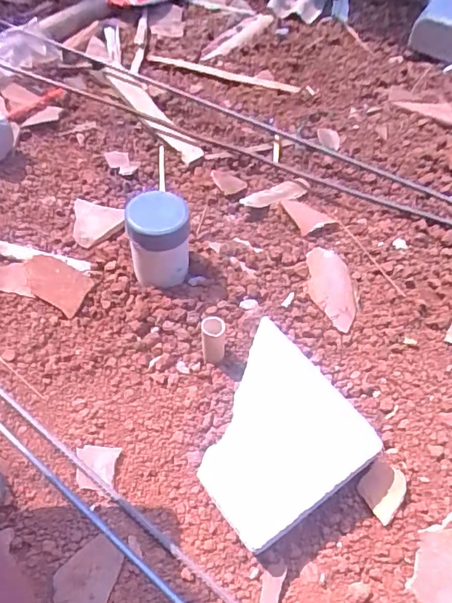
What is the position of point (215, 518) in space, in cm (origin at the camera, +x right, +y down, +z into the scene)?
(-1.2, 27.0, 55.1)

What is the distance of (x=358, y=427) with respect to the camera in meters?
0.537

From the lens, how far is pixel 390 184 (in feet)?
2.879

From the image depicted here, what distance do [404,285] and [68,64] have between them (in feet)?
2.698

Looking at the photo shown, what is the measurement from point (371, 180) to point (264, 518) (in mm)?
636

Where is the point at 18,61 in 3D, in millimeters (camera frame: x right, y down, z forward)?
(-417, -470, 1016)

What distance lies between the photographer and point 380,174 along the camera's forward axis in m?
0.894

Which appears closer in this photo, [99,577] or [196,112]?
[99,577]

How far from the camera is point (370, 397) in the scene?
640mm

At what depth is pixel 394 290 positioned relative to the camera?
2.439ft

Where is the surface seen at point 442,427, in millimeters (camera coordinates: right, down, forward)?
(282, 168, 608)

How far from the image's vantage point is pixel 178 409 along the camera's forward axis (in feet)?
2.093

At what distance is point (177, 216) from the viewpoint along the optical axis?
2.234 feet

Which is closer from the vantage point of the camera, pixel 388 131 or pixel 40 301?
pixel 40 301

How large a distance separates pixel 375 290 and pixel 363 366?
14.0cm

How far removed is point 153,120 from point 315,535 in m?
0.799

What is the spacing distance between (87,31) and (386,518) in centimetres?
111.4

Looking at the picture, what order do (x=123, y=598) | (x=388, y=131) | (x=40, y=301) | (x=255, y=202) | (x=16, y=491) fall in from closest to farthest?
(x=123, y=598)
(x=16, y=491)
(x=40, y=301)
(x=255, y=202)
(x=388, y=131)

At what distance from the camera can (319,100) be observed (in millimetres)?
1023

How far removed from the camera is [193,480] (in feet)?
1.913

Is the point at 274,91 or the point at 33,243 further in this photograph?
the point at 274,91

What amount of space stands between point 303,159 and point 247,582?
0.730m

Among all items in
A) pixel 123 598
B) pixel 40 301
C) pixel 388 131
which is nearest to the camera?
pixel 123 598
